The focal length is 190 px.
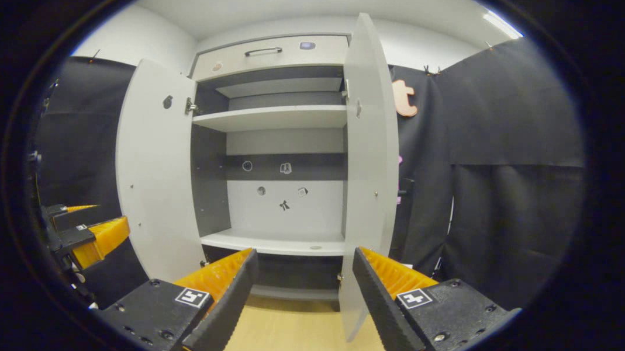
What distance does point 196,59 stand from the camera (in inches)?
17.81

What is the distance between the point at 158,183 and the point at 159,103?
24.7 centimetres

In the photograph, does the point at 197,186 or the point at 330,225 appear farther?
the point at 330,225

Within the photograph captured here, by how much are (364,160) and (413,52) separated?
1366 mm

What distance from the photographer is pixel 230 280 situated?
0.306ft

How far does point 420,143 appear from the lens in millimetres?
976

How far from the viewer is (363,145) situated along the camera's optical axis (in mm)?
319

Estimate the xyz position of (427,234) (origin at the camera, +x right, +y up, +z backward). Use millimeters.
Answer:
(747, -423, -994)

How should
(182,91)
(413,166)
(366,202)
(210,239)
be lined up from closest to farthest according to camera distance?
(366,202), (182,91), (210,239), (413,166)

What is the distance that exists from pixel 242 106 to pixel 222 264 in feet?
2.604

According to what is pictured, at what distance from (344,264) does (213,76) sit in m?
0.762

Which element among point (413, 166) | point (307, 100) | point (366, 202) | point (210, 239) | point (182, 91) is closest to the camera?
point (366, 202)

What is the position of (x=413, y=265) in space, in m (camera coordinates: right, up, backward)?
(0.714, -0.702, -1.034)

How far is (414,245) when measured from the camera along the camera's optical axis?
3.325 ft

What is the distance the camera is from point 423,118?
37.41 inches

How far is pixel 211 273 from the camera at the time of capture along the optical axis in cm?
9.5

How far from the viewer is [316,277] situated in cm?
66.8

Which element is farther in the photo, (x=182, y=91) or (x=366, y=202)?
(x=182, y=91)

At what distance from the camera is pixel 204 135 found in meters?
0.580

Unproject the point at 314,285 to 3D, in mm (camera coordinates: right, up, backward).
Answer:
(12, -503, -636)

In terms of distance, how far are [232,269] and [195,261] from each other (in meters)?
0.577

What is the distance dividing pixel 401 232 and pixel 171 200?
3.804 feet
